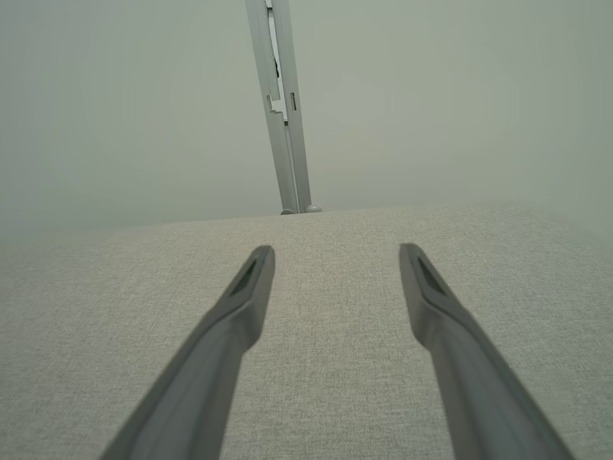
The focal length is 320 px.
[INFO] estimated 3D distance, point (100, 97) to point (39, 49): 14.3 centimeters
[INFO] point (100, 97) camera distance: 69.1 centimeters
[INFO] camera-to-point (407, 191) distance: 74.2 centimeters
